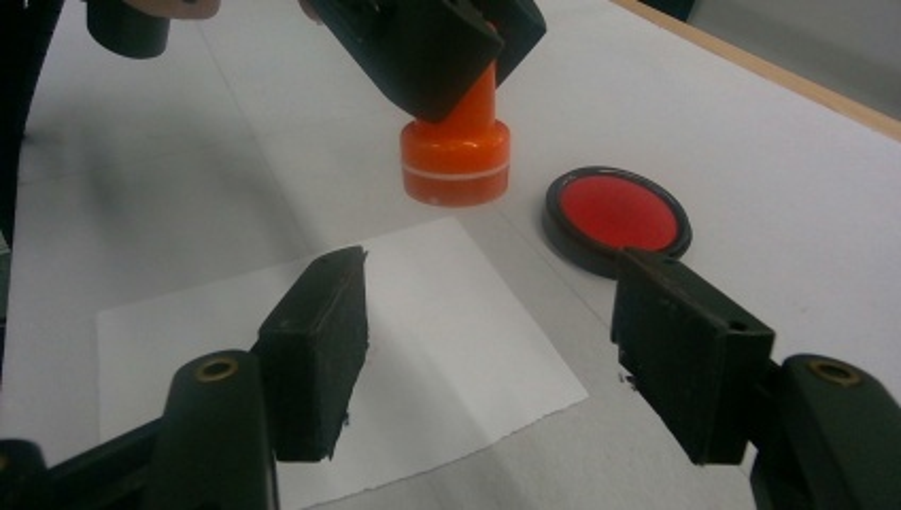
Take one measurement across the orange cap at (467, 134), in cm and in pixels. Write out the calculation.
Physical span ≈ 2.5 cm
Edge pixels: (402, 134), (508, 134)
Span in the image = 508 - 402 = 106 px
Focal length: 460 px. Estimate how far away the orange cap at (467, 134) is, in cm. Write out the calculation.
Distance from the camera = focal length · physical span / span in the image = 460 · 2.5 / 106 = 10.8 cm
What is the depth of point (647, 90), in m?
0.34
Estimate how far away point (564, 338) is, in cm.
18.0
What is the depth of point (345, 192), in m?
0.23
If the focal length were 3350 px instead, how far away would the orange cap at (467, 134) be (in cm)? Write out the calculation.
Distance from the camera = focal length · physical span / span in the image = 3350 · 2.5 / 106 = 79.0 cm
